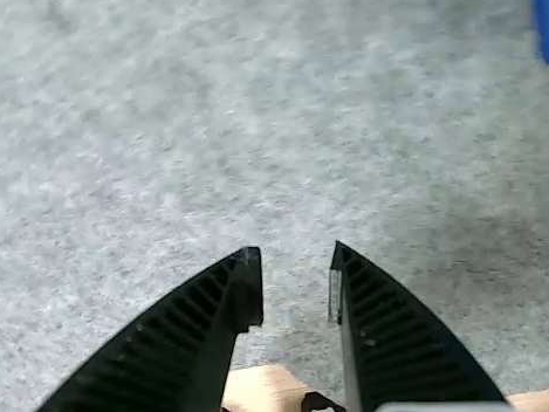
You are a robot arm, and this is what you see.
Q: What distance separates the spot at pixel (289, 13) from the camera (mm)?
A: Close to 179 mm.
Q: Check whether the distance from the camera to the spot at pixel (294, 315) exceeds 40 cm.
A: No.
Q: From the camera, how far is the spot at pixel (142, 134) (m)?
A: The camera is 0.200 m from the spot at pixel (142, 134).
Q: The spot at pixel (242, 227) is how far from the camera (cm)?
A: Around 21.7 cm.
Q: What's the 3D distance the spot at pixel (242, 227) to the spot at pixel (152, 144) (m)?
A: 0.049 m
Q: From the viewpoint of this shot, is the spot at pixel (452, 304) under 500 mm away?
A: Yes.
